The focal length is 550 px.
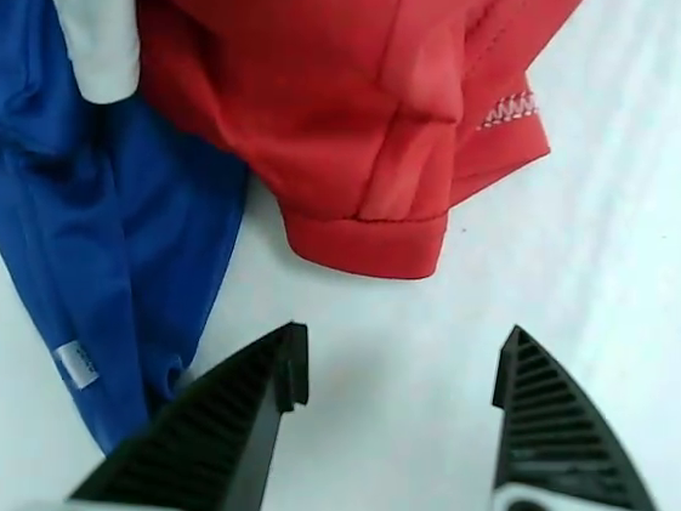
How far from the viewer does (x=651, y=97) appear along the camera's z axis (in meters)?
0.146

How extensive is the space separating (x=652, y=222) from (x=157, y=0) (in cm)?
13.8

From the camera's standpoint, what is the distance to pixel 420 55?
0.335ft

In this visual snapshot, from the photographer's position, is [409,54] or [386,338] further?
[386,338]

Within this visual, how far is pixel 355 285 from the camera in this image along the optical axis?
0.174m

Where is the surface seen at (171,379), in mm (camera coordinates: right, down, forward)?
(-57, 42, 184)

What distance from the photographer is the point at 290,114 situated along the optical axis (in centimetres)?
13.2

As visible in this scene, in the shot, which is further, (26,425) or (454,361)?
(26,425)

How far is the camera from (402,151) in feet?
0.442

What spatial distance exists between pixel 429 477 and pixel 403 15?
0.138 metres

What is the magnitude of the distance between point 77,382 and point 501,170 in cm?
13.4

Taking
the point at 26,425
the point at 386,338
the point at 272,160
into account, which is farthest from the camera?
the point at 26,425

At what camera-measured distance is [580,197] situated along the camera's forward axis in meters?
0.153

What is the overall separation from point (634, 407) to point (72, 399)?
0.634 feet

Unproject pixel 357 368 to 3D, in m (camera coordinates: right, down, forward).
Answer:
(0.005, 0.036, 0.177)

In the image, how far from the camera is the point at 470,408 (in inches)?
6.61

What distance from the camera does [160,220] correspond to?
0.608ft
